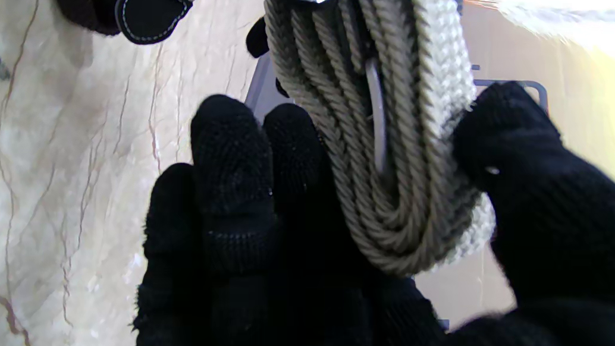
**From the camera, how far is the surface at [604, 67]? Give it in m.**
Estimated at 0.421 meters.

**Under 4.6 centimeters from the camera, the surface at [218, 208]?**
No

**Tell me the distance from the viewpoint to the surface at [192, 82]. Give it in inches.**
16.1 inches or so.

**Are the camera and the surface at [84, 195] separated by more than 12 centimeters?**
Yes

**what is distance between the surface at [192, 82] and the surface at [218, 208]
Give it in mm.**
~374 millimeters

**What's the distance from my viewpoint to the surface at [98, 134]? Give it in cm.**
Estimated at 28.5 centimeters.

